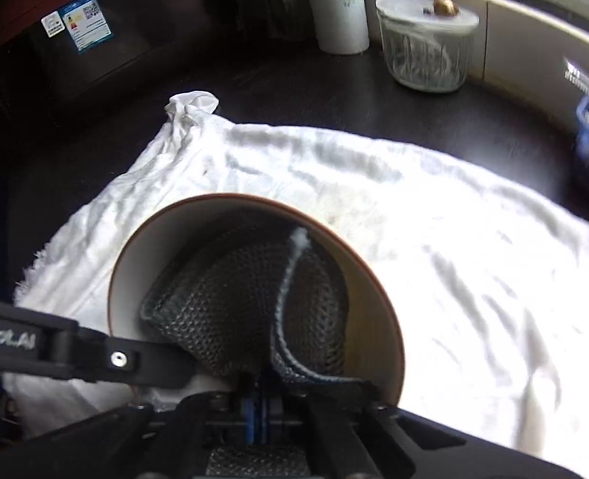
<question>The dark counter at 307,93 — depth? (Unit: centimeters) Leave out the unit.</question>
<answer>34.5</answer>
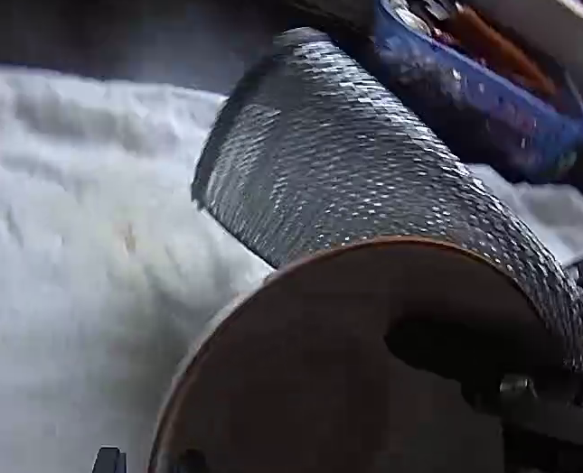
<question>The brown bowl at 294,405 — depth? (Unit: centimeters) Leave out the unit.</question>
<answer>16.0</answer>
